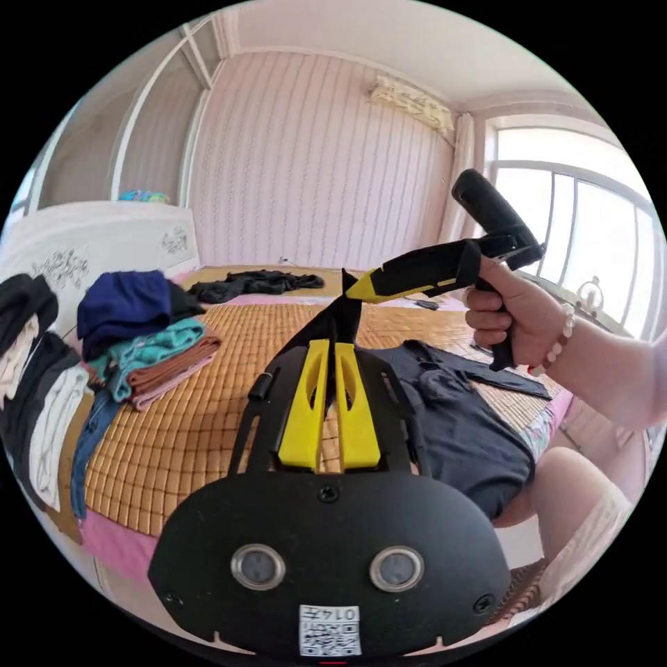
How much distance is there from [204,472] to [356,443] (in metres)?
0.375

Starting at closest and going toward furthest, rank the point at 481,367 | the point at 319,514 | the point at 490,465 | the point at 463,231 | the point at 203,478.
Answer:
the point at 319,514 → the point at 203,478 → the point at 490,465 → the point at 481,367 → the point at 463,231

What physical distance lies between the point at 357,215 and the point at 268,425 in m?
2.364

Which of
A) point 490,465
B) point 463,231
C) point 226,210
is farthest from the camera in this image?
point 463,231

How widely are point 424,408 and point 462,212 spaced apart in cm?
267.3

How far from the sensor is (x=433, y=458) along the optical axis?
33.6 centimetres

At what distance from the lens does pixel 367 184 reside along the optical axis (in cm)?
175.5

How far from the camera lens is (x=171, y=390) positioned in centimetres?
40.6

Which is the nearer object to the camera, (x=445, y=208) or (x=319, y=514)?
(x=319, y=514)

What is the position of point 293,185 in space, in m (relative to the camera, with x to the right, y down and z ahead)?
(-0.430, -1.574, 1.600)

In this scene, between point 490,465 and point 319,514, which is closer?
point 319,514

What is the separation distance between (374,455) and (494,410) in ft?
2.096

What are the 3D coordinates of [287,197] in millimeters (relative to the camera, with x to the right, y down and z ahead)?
(-488, -1459, 1655)

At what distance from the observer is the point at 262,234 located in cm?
178.8

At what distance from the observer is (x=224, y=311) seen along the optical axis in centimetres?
85.0

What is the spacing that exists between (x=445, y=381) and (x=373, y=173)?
2.296 metres

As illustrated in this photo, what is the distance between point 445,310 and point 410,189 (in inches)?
67.77

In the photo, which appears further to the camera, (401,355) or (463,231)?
(463,231)

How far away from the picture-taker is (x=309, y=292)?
1243mm

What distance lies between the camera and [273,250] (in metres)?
1.908

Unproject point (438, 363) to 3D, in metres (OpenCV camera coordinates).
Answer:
(0.372, 0.085, 0.652)

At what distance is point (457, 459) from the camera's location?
0.334m

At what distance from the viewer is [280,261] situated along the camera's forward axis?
1990mm
